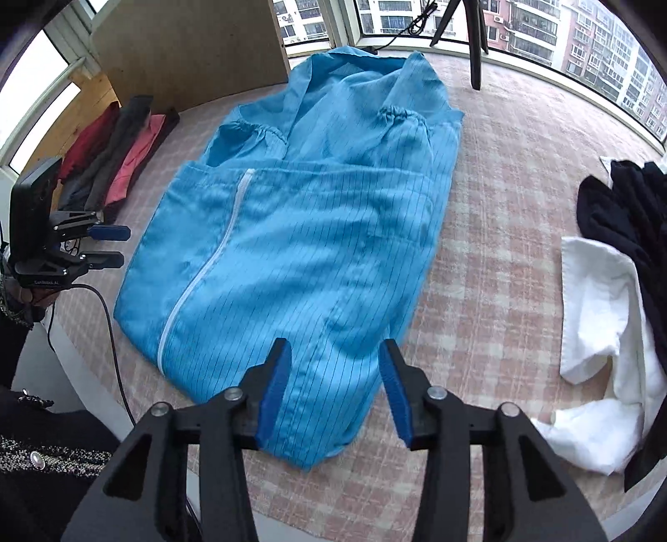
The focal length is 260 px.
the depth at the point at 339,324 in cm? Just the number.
16.6
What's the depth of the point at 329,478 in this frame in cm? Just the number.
14.8
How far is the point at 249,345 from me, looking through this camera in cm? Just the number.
17.5
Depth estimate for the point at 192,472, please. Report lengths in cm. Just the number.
15.6
